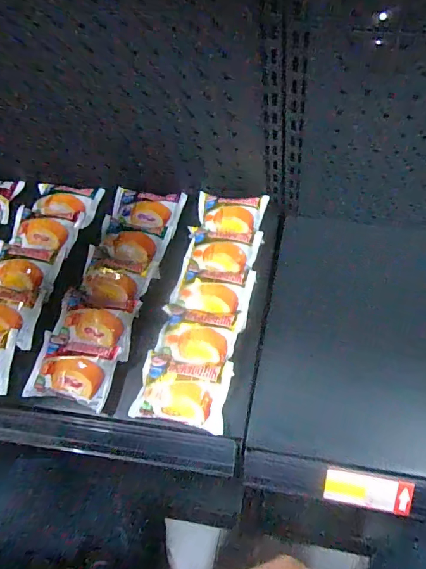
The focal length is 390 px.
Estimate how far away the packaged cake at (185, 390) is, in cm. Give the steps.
Edge pixels: (128, 409), (223, 426)
Physical span ≈ 11.2 cm
Span in pixels = sqrt((223 - 128)^2 + (426 - 409)^2) = 97 px
Depth = focal length * physical span / span in pixels = 390 * 11.2 / 97 = 45.0 cm
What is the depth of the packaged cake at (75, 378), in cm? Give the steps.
Edge pixels: (34, 363), (109, 392)
Physical span ≈ 9.4 cm
Span in pixels = sqrt((109 - 34)^2 + (392 - 363)^2) = 80 px
Depth = focal length * physical span / span in pixels = 390 * 9.4 / 80 = 45.8 cm
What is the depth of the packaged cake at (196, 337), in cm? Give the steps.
Edge pixels: (158, 334), (233, 352)
Physical span ≈ 9.4 cm
Span in pixels = sqrt((233 - 158)^2 + (352 - 334)^2) = 77 px
Depth = focal length * physical span / span in pixels = 390 * 9.4 / 77 = 47.6 cm
